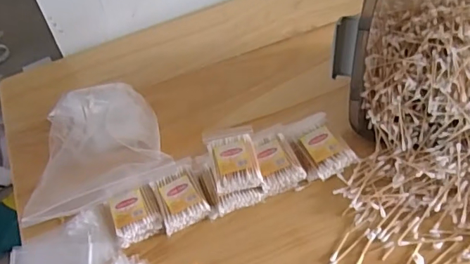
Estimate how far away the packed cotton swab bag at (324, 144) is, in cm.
62.5
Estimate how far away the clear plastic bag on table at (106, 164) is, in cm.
63.4
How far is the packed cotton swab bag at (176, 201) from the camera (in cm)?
59.9
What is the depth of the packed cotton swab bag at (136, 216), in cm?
58.9
